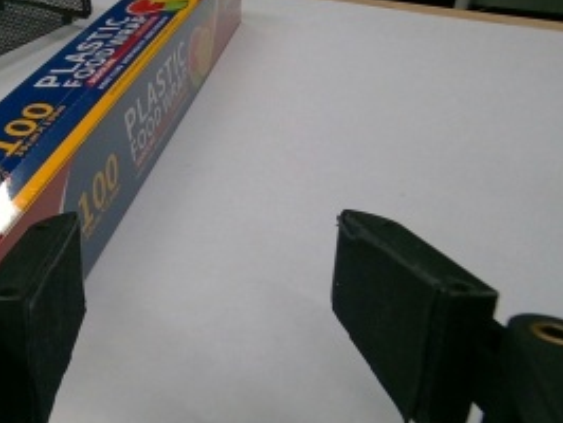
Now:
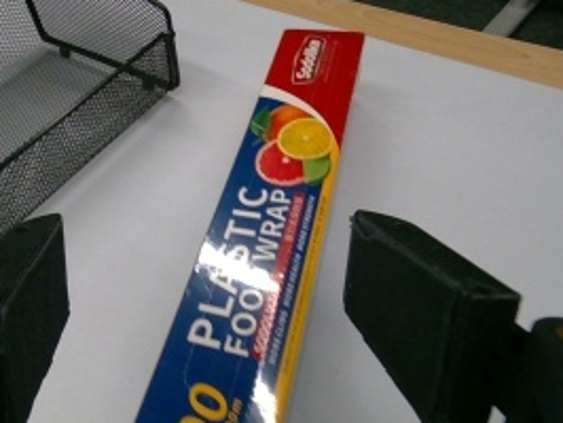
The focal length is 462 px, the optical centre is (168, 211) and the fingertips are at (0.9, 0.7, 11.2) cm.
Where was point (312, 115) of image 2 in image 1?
out of view
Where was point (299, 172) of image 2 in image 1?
[160, 8]
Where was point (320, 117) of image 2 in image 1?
out of view
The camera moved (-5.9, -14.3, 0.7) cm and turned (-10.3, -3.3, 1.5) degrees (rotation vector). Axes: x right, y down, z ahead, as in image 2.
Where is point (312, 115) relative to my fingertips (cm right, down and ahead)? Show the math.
Match in image 1: out of view, so can't triangulate
Estimated depth ≈ 25.5 cm
Right of the camera = (x − centre x) × depth / focal length = (312 − 168) × 25.5 / 462 = 7.9 cm
Down from the camera = (y − centre y) × depth / focal length = (115 − 211) × 25.5 / 462 = -5.3 cm
Offset = (right, down, depth) − fingertips = (7.9, -5.3, 25.5) − (0.9, 0.7, 11.2) = (7.0, -6.0, 14.3) cm
Between the fingers? no
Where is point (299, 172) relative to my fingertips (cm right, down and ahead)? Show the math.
Match in image 1: (160, 8)
Lens distortion: small
With the camera's turn undone = (160, 8) rotated by (10.3, 3.3, -1.5) degrees = (180, -101)
Parallax in y = -101 − 172 = -273 px
Pixels from centre = -101 − 211 = -312 px
Depth = (focal length × move down − pixels from centre × move ahead) / parallax = (462 × (-14.3) − (-312) × 0.7) / (-273) = (-6606.6 − (-218.4)) / (-273) = -6388.2 / (-273) = 23.4 cm
Right of the camera = (x − centre x) × depth / focal length = (299 − 168) × 23.4 / 462 = 6.6 cm
Down from the camera = (y − centre y) × depth / focal length = (172 − 211) × 23.4 / 462 = -2.0 cm
Offset = (right, down, depth) − fingertips = (6.6, -2.0, 23.4) − (0.9, 0.7, 11.2) = (5.7, -2.7, 12.2) cm
Between the fingers? no
